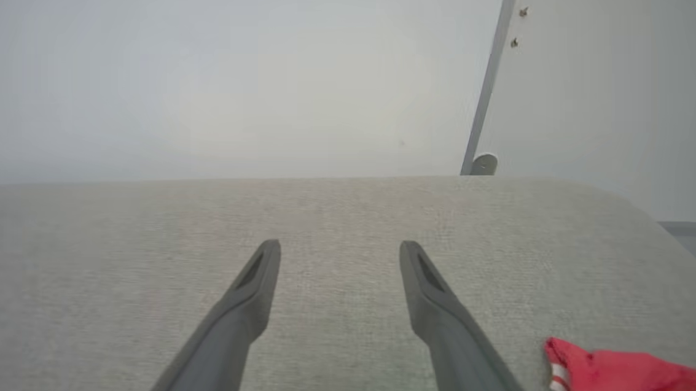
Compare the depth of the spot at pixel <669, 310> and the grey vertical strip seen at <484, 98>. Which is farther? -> the grey vertical strip seen at <484, 98>
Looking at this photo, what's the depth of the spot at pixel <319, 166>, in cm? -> 51.7 cm
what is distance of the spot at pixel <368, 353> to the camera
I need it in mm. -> 183 mm
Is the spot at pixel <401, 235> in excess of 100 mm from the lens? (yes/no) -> yes
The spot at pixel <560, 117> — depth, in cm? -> 49.5 cm
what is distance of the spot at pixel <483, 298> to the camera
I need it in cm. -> 21.8 cm
